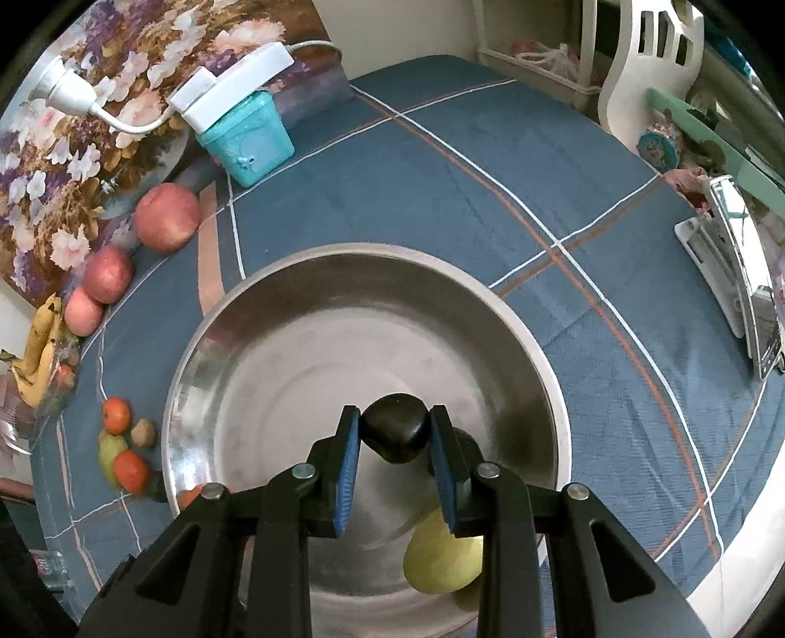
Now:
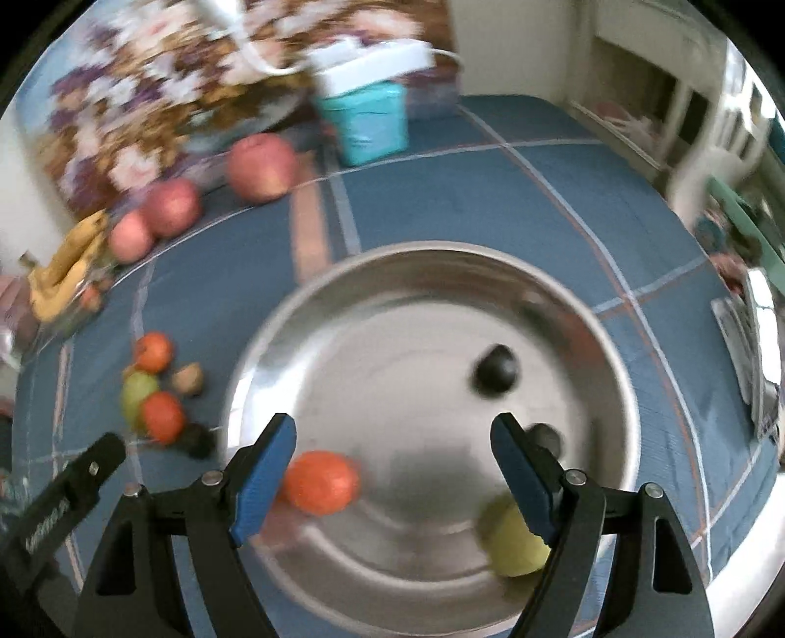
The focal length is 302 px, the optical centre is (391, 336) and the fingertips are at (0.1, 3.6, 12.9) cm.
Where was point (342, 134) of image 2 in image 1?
[227, 161]
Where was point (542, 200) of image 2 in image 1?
[441, 164]
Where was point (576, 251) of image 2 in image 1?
[486, 211]
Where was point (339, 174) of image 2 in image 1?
[233, 201]
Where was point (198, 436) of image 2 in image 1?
[157, 483]
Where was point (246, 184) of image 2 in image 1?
[155, 238]
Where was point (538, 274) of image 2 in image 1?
[419, 257]
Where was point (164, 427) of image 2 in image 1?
[133, 481]
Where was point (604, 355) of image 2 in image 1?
[506, 329]
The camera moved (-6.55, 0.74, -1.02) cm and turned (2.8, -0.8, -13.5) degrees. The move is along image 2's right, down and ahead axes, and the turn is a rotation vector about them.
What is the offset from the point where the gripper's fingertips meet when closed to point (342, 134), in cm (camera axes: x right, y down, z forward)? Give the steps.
Same point in image 1: (227, 161)
Lens distortion: too large to triangulate
Depth ≈ 24.5 cm
Right of the camera ≈ -4.8 cm
Down from the camera ≈ -19.9 cm
From the fingertips = (right, down, depth) - fingertips = (-4.8, -19.9, 24.5) - (0.1, 3.6, 12.9) = (-4.9, -23.5, 11.6) cm
Would the fingertips close on that exact spot? no
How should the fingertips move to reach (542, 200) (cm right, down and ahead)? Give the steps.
Same point in image 1: (441, 164)
Lens distortion: too large to triangulate
Depth ≈ 23.0 cm
Right of the camera ≈ 13.8 cm
Down from the camera ≈ -12.4 cm
From the fingertips = (right, down, depth) - fingertips = (13.8, -12.4, 23.0) - (0.1, 3.6, 12.9) = (13.7, -16.0, 10.1) cm
Would the fingertips close on that exact spot? no
